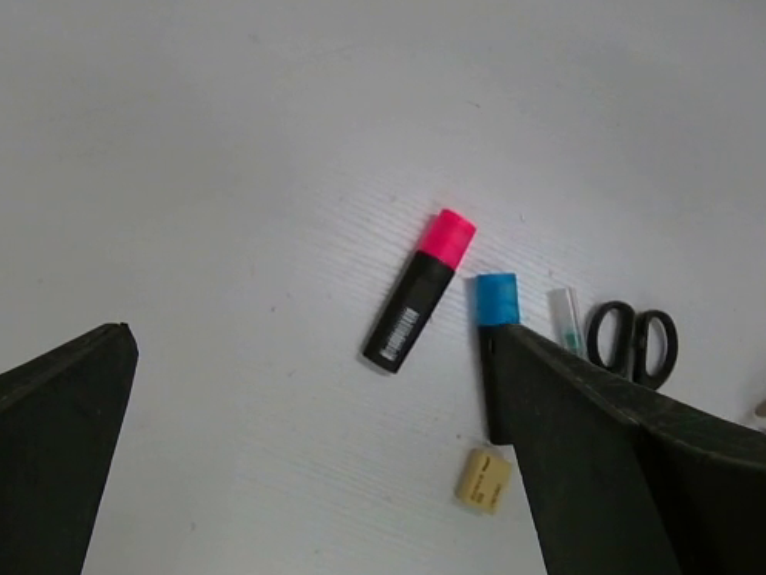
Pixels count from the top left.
Setting something down next to the black-handled scissors but not between the yellowish eraser and the black-handled scissors, which side of the black-handled scissors should it go, left or right?
Right
Counting pixel columns from the left edge, does the yellowish eraser sit in a higher-numbered column than the black-handled scissors?
No
